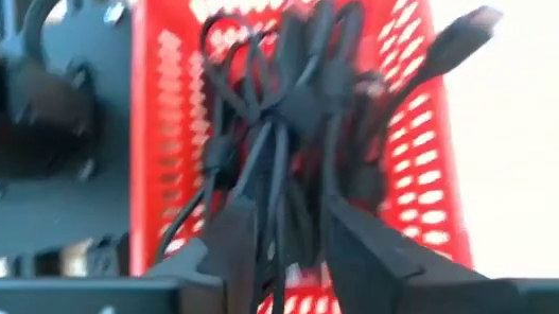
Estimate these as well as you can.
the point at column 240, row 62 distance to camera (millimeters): 154
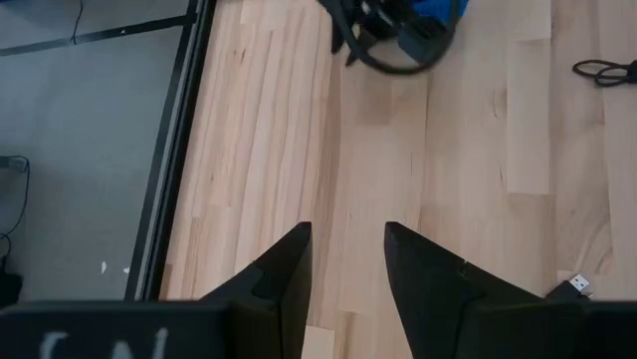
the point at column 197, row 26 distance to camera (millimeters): 579
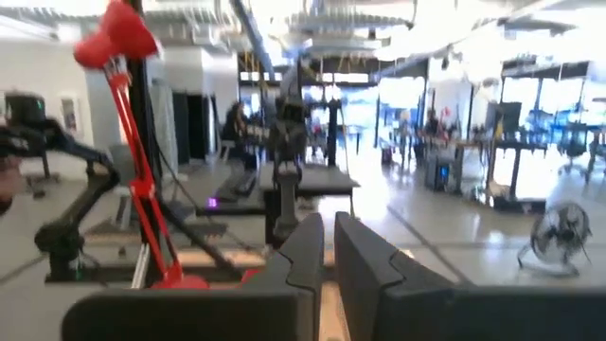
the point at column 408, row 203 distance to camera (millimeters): 4472
